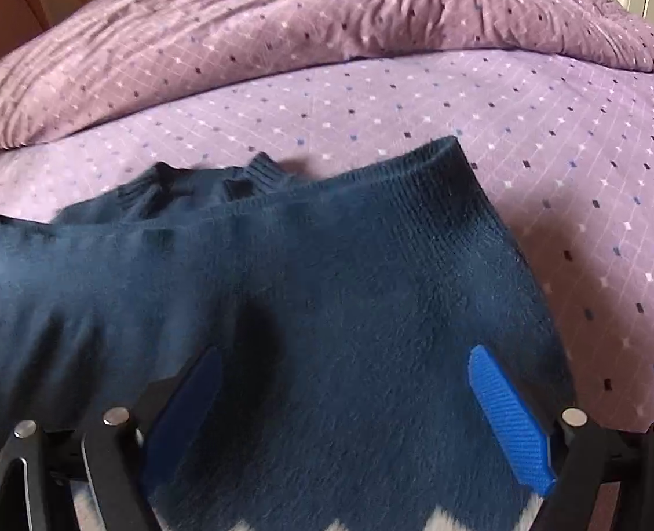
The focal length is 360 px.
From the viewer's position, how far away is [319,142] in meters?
0.34

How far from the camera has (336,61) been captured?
44.9cm

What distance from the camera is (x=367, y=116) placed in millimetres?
351

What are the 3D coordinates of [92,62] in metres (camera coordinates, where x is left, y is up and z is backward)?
(0.387, 0.319, -0.417)

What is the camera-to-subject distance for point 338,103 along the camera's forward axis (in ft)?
1.23

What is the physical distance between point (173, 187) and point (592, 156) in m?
0.42

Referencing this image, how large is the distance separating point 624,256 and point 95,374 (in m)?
0.39

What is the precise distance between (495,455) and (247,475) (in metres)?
0.12

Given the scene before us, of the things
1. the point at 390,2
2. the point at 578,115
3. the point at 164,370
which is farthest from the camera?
the point at 390,2

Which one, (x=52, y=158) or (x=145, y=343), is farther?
(x=52, y=158)

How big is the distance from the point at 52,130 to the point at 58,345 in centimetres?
51.0

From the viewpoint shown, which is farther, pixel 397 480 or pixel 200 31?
pixel 200 31

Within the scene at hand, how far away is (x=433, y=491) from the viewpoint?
12.8 cm

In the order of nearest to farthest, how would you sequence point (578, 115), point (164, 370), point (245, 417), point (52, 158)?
1. point (245, 417)
2. point (164, 370)
3. point (578, 115)
4. point (52, 158)

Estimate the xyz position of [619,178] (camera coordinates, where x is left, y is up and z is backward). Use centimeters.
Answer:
(-28.0, 7.9, -25.0)

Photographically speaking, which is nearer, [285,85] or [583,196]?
[583,196]

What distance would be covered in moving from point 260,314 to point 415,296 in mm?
85

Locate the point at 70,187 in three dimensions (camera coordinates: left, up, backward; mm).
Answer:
(342, 96, -377)

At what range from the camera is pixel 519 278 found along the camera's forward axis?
17.5cm

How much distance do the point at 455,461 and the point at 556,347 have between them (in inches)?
2.89

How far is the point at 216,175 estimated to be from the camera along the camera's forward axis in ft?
1.05

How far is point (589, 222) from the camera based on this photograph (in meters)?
0.23

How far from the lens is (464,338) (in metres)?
0.17
